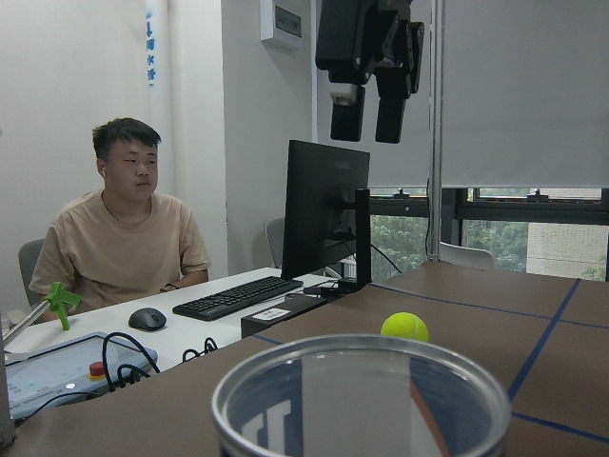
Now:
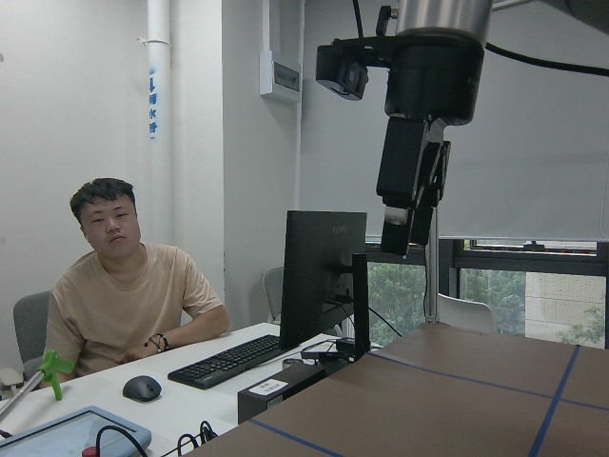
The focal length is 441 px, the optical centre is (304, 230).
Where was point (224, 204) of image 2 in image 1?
[225, 153]
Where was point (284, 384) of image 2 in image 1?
[287, 311]
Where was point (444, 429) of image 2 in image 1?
[443, 342]
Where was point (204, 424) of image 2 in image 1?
[208, 340]
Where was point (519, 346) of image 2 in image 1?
[519, 279]
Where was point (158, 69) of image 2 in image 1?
[155, 13]
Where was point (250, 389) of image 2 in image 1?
[253, 316]
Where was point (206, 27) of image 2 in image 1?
out of view
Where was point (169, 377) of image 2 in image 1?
[174, 311]
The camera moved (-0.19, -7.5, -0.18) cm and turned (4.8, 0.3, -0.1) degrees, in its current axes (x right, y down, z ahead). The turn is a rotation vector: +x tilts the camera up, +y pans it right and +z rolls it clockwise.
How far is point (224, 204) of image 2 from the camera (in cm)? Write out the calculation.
Same point in image 1: (225, 153)
Lens distortion: small
Corrected for the turn = (225, 153) rotated by (-4.8, -0.3, 0.1) degrees = (224, 190)
Disparity in y = 190 − 204 = -14 px
Pixels from centre = 190 − 230 = -40 px
Depth = (focal length × move down − pixels from centre × move ahead) / disparity = (441 × (-7.5) − (-40) × (-0.18)) / (-14) = (-3307.5 − 7.2) / (-14) = -3314.7 / (-14) = 236.8 cm
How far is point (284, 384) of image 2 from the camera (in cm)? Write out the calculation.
Same point in image 1: (287, 311)
Lens distortion: small
Corrected for the turn = (287, 311) rotated by (-4.8, -0.3, 0.1) degrees = (284, 350)
Disparity in y = 350 − 384 = -34 px
Pixels from centre = 350 − 230 = 120 px
Depth = (focal length × move down − pixels from centre × move ahead) / disparity = (441 × (-7.5) − 120 × (-0.18)) / (-34) = (-3307.5 − (-21.6)) / (-34) = -3285.9 / (-34) = 96.6 cm
